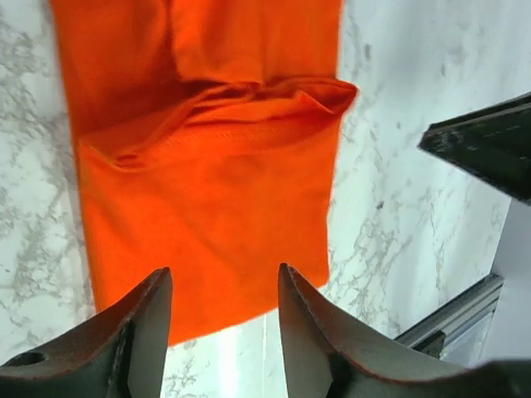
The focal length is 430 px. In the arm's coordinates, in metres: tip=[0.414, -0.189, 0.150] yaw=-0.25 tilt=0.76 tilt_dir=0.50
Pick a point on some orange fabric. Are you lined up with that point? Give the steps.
Orange fabric: pixel (207, 100)
Going straight down, the gripper lands at: (102, 189)
Gap right in the picture ≈ 0.063 m
Gap up in the picture ≈ 0.046 m
Picture right, in the arm's axes = (cos(yaw), sin(yaw)) = (cos(-0.25), sin(-0.25)) = (0.969, -0.247)
Picture up, in the arm's axes = (-sin(yaw), cos(yaw)) = (0.247, 0.969)
Move = gap right * picture right + gap up * picture up = 0.063 * (0.969, -0.247) + 0.046 * (0.247, 0.969) = (0.072, 0.029) m
Goal = tip + move = (0.414, -0.189) + (0.072, 0.029) = (0.486, -0.160) m
Length of the move = sqrt(0.072^2 + 0.029^2) = 0.078 m
Lined up (within 0.02 m)? 0.078 >= 0.02, so no
